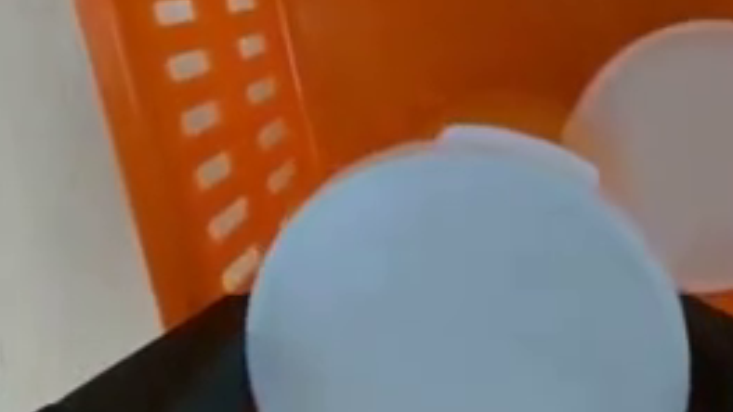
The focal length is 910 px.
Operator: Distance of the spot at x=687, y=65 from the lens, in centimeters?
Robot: Close to 14.2 cm.
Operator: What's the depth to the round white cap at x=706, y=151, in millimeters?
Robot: About 146 mm from the camera.
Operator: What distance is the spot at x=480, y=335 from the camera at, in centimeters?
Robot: Its depth is about 8.1 cm.
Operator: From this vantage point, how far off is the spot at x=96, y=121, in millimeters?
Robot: Roughly 160 mm.
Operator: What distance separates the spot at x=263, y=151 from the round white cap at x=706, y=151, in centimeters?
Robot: About 7.2 cm, straight-line.
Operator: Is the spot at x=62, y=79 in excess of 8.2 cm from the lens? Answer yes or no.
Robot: Yes.
